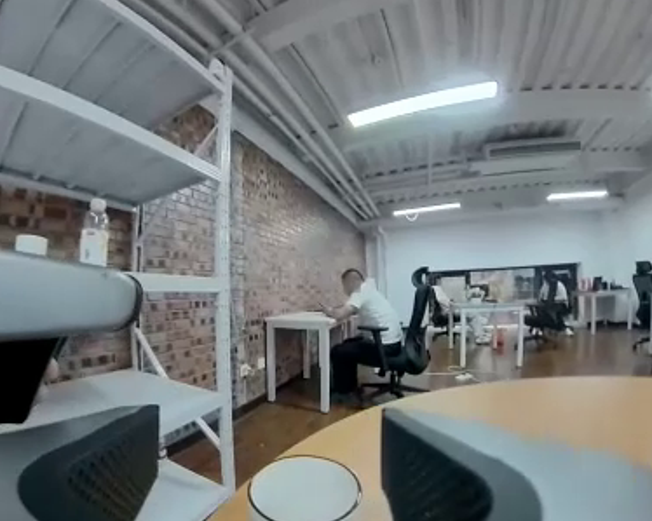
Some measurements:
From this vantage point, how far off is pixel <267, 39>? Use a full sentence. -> From the viewpoint of this photo, pixel <267, 39> is 1.36 m away.
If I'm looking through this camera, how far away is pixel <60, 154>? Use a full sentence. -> In this image, the depth of pixel <60, 154> is roughly 0.51 m.
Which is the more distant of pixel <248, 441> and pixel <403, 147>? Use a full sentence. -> Of pixel <248, 441> and pixel <403, 147>, the more remote from the camera is pixel <403, 147>.
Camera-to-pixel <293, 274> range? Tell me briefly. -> Pixel <293, 274> appears at a camera distance of 2.56 m.
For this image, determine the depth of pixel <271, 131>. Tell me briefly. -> The distance between the lens and pixel <271, 131> is 2.34 m.
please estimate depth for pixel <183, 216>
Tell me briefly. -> By my estimate, pixel <183, 216> is 1.37 m from the camera.
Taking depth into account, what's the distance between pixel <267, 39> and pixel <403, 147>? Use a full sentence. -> A straight line from pixel <267, 39> to pixel <403, 147> would be 2.36 m long.
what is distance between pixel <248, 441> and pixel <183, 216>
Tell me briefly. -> Straight-line distance, pixel <248, 441> to pixel <183, 216>: 1.39 m.
